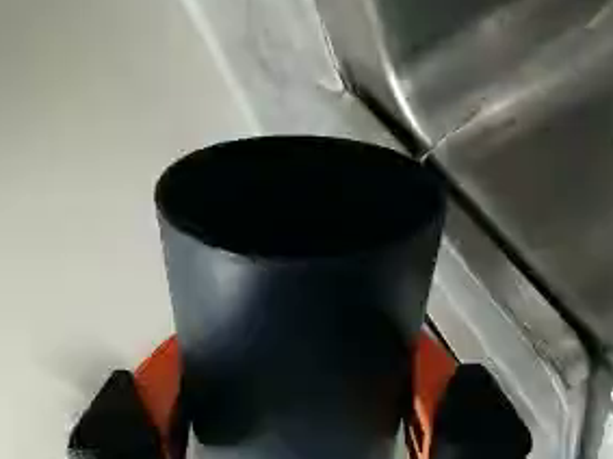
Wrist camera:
Q1. Camera-to-pixel column 551, row 68 range? Give it in mm. Format: JSON
A1. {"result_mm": 350}

Q2. Camera-to-pixel column 397, row 66 range? Give it in mm. Format: JSON
A2. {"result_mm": 349}

Q3. Camera-to-pixel column 605, row 24 range? Give it in mm. Format: JSON
A3. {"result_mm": 345}

Q4. Camera-to-pixel column 536, row 308 range? Give it in mm. Format: JSON
A4. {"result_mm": 274}

Q5. Camera-to-pixel column 96, row 98 range? Give it in mm. Format: JSON
A5. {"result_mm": 451}

Q6. Camera-to-pixel column 555, row 271 range? Give it in mm. Format: JSON
A6. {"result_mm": 287}

Q7. I'd like the distance from the camera to pixel column 384, row 7. Give it in mm. Format: JSON
A7. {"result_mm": 324}

